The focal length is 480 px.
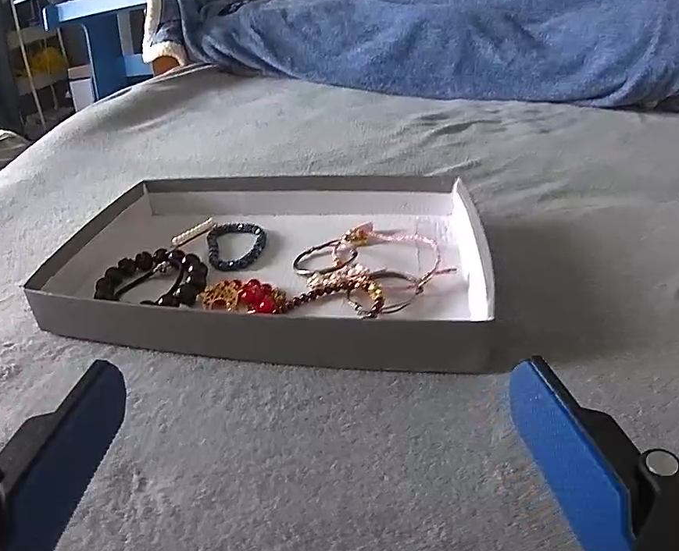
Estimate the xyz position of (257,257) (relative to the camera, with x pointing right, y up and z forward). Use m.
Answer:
(-0.062, 0.014, 0.361)

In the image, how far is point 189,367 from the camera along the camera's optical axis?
0.264 metres

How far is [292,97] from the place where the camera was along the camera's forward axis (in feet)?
2.736

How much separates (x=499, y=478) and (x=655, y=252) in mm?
266

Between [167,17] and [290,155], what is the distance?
68.4 centimetres

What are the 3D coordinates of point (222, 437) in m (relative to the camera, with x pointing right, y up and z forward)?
(-0.056, -0.080, 0.222)

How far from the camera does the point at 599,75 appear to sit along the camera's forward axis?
75.1cm

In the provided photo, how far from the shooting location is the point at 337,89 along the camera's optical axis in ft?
2.973

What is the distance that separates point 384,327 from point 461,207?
6.61 inches

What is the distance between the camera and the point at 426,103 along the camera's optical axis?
2.721 feet

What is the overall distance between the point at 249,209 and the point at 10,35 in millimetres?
2084

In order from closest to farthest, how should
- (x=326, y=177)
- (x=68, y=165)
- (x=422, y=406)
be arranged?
(x=422, y=406), (x=326, y=177), (x=68, y=165)

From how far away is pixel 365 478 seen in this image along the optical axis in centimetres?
20.2

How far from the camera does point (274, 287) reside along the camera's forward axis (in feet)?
1.079

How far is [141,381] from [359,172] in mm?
338

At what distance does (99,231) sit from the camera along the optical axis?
360mm

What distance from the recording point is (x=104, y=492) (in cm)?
18.9

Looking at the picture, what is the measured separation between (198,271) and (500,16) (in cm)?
84.9

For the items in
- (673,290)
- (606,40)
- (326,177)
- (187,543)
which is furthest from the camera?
(606,40)

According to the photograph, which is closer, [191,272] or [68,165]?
[191,272]

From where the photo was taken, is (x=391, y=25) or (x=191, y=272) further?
(x=391, y=25)

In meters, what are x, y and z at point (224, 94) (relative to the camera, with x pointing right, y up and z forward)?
(-0.227, 0.360, 0.890)

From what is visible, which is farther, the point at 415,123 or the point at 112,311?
the point at 415,123
